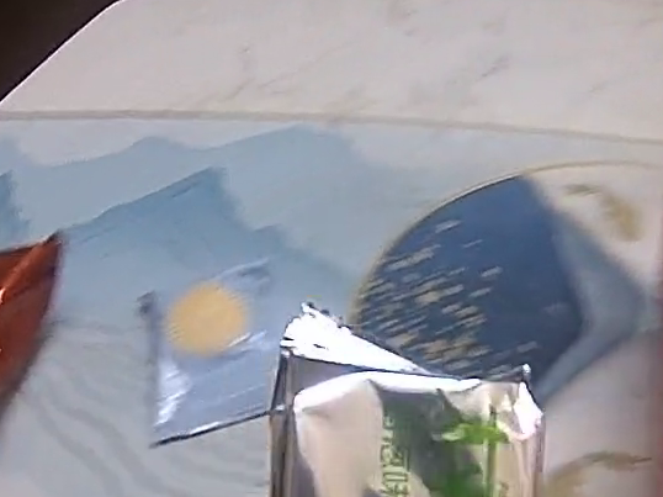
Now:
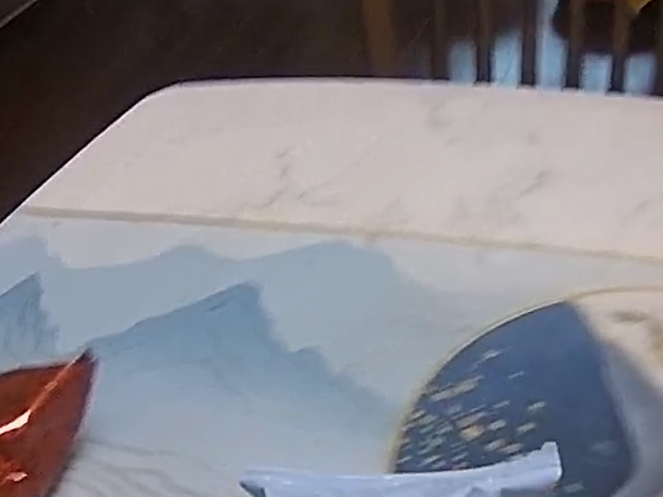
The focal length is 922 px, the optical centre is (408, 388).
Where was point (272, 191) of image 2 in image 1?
[236, 84]
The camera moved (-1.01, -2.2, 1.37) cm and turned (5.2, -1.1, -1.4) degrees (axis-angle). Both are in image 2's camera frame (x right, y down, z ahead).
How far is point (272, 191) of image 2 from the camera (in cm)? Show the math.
Match in image 1: (236, 84)
Lens distortion: too large to triangulate
Depth: about 54.6 cm
